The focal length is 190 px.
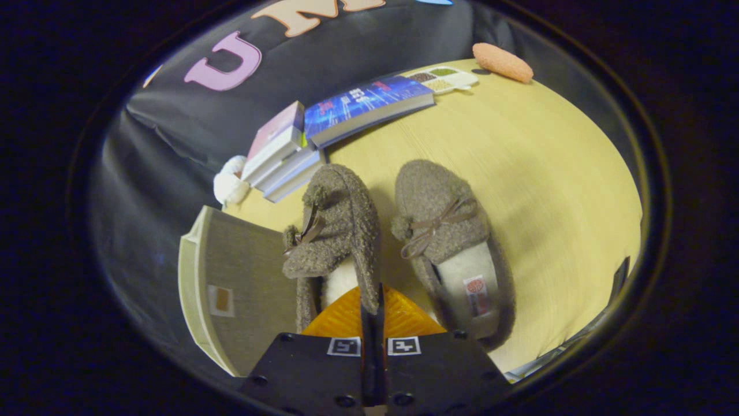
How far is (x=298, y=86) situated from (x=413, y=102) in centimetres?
50.3

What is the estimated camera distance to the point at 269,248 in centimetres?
23.8

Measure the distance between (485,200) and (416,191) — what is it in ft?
0.309

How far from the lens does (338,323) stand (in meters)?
0.089

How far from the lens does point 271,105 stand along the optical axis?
52.9 centimetres

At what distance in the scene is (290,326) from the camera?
0.661 ft

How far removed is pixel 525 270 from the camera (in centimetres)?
14.4

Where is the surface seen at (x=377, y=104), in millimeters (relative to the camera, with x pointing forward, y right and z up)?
(295, 5, 235)

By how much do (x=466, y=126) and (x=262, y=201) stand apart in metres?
0.487

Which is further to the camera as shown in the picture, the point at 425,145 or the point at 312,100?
the point at 312,100

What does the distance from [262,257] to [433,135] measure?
1.092 feet

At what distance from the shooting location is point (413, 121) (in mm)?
309

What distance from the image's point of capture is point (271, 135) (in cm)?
34.5

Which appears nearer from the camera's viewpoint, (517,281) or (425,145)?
(517,281)

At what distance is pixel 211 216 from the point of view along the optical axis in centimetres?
16.5

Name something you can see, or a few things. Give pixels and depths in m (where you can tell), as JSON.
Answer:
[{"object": "grey fabric storage box", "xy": [242, 283], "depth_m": 0.172}, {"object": "white divided tray", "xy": [444, 78]}, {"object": "yellow table", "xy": [548, 173]}, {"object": "orange sponge", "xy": [502, 62]}, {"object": "blue book", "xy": [366, 107], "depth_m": 0.299}]

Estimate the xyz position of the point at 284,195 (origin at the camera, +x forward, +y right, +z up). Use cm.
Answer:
(37.8, -19.6, 5.1)

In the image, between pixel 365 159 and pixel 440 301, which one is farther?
pixel 365 159
